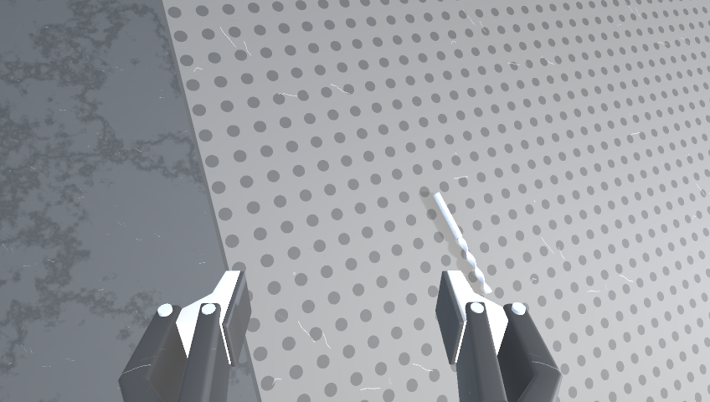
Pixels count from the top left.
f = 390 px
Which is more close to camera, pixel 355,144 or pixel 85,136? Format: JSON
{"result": "pixel 355,144"}
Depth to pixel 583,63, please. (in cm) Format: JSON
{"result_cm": 31.4}
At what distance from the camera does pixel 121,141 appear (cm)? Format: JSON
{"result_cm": 103.5}
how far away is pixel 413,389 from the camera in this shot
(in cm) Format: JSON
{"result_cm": 21.9}
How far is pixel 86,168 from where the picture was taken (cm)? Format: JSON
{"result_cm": 99.7}
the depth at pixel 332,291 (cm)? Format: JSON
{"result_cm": 21.6}
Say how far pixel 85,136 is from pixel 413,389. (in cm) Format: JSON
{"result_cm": 111.9}
